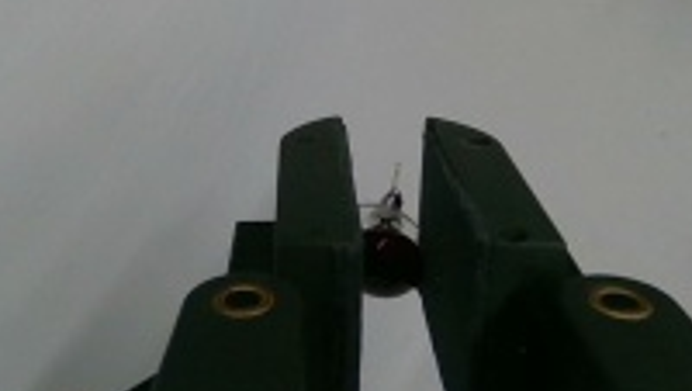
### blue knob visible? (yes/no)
no

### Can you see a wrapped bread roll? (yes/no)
no

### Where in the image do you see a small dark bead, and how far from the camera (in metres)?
[389, 254], 0.10 meters

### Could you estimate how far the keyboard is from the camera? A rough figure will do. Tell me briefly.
I can't answer that: there isn't a keyboard in the photo.

